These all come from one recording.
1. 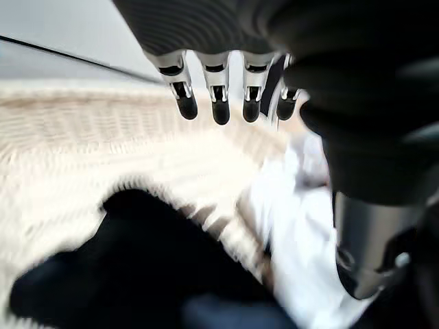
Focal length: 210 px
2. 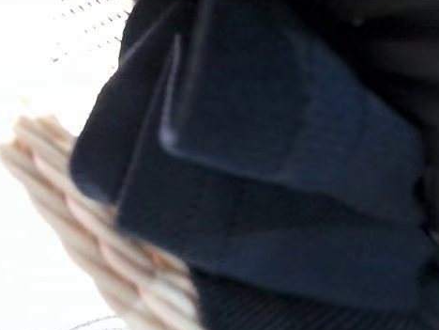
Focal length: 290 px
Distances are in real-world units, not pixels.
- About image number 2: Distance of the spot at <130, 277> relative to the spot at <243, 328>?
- approximately 0.052 m
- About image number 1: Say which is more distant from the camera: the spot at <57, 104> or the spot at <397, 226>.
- the spot at <57, 104>
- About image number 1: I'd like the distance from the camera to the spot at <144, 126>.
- approximately 0.281 m
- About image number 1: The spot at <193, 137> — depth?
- approximately 0.332 m
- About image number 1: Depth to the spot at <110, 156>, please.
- approximately 0.241 m
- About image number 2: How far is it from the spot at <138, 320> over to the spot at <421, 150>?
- approximately 0.098 m
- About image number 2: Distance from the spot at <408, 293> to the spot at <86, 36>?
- approximately 0.196 m
